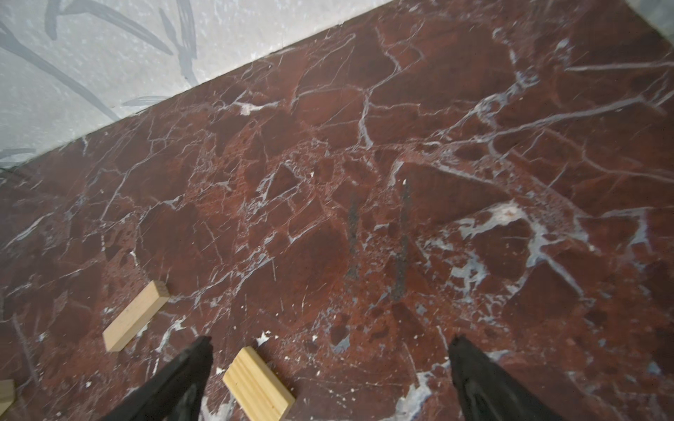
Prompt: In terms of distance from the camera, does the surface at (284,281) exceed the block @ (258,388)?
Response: Yes

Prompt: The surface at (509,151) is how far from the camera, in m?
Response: Around 0.217 metres

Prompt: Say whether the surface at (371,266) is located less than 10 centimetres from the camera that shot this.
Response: No

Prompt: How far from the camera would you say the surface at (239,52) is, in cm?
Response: Around 41.4 centimetres

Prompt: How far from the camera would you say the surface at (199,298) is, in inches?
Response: Around 10.3 inches

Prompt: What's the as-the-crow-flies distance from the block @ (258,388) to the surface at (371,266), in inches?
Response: Around 5.2 inches

